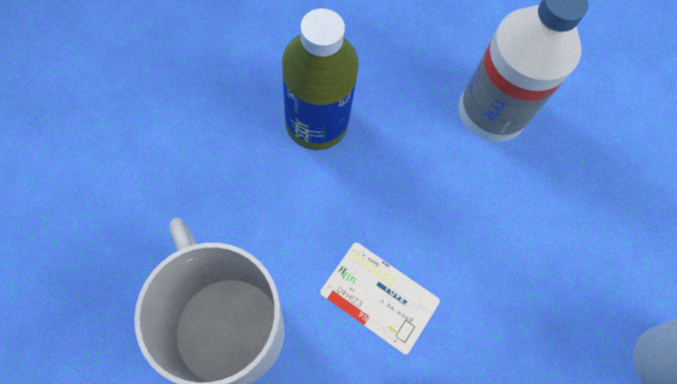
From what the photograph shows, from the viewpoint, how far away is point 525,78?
41.3 centimetres

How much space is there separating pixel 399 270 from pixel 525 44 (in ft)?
0.664

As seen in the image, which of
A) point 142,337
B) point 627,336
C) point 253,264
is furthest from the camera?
point 627,336

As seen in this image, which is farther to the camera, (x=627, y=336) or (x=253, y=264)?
(x=627, y=336)

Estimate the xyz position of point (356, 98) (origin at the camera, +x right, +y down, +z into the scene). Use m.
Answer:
(0.017, -0.088, 0.517)

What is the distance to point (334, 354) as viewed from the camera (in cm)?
43.6

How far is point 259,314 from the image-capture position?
439 millimetres

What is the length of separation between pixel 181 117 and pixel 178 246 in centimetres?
17.7

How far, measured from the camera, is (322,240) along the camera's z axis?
18.39 inches

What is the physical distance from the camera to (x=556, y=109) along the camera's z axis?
527 mm

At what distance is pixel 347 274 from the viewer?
0.458 m

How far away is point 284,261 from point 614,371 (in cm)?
28.2

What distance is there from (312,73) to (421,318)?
21.4cm

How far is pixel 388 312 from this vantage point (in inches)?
17.68

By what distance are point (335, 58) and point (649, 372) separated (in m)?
0.339

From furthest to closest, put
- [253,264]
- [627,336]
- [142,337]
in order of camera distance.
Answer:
[627,336]
[253,264]
[142,337]

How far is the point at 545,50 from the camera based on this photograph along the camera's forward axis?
39.7 centimetres

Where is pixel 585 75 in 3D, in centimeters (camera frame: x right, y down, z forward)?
(24.3, -11.4, 54.3)

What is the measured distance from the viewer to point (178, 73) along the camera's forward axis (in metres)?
0.513

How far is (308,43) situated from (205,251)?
0.509ft

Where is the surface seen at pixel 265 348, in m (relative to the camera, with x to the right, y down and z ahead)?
(-0.043, 0.093, 0.327)

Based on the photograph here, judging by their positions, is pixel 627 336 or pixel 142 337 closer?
pixel 142 337
